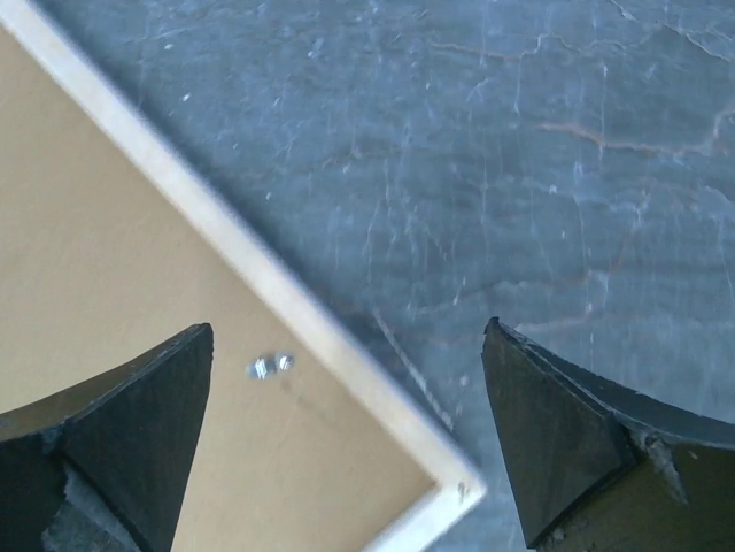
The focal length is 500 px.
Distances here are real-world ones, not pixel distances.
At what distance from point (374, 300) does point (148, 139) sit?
129 millimetres

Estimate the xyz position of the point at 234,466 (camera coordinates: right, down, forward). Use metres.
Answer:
(-0.066, 0.094, 0.242)

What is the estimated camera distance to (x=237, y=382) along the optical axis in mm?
240

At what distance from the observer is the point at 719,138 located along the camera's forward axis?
23.4 cm

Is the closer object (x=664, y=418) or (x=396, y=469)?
(x=664, y=418)

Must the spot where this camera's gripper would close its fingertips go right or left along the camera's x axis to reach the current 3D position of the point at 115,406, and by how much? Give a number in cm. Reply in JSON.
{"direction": "left", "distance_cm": 3.8}

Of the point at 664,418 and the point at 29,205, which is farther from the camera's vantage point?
the point at 29,205

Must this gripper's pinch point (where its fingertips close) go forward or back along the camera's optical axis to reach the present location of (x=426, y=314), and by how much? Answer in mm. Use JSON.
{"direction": "forward", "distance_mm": 92}

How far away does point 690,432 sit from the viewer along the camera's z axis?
7.0cm

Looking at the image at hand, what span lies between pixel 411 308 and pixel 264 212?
0.085 meters

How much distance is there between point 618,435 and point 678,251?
198mm

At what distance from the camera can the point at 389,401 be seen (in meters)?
0.230

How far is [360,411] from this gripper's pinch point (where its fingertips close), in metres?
0.102

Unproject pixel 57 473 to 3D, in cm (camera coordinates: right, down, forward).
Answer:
(-4.4, 2.8, 6.9)

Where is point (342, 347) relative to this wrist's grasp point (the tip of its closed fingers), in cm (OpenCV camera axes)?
(-0.5, 1.6, 8.0)

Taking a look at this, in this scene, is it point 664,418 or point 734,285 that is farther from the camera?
point 734,285

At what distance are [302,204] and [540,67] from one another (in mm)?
129

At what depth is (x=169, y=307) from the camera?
238 mm

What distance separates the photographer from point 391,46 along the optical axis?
0.236m

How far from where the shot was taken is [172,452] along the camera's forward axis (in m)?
0.113

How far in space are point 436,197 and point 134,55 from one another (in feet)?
0.536

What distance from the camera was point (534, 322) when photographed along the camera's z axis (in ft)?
0.787

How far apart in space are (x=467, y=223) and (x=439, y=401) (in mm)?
87

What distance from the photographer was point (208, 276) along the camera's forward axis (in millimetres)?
237

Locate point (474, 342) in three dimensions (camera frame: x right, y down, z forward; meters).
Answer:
(0.051, 0.032, 0.241)
